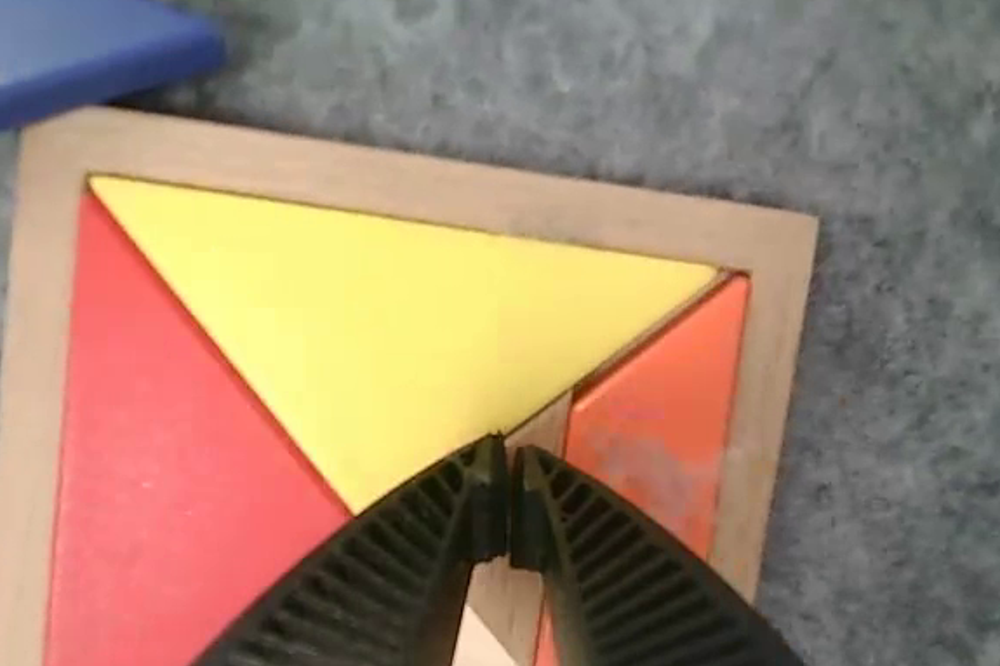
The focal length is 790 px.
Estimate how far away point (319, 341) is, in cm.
12.4
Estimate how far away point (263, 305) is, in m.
0.123
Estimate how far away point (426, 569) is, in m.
0.097
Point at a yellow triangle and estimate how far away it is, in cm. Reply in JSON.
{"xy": [416, 327], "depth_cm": 12.5}
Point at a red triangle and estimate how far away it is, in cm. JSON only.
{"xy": [155, 494], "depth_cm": 12.5}
